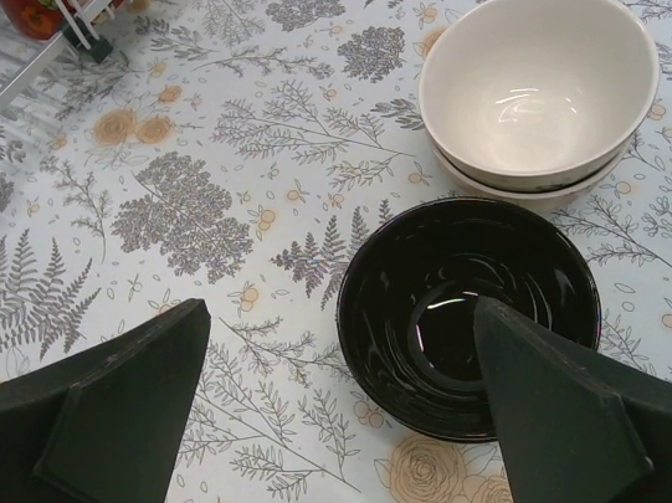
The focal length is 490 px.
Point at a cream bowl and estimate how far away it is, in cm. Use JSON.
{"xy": [538, 83], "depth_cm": 29.4}
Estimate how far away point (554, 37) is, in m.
0.275
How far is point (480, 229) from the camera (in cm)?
24.3
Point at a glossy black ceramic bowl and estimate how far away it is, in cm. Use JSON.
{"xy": [416, 280], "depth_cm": 25.8}
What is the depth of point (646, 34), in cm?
23.7
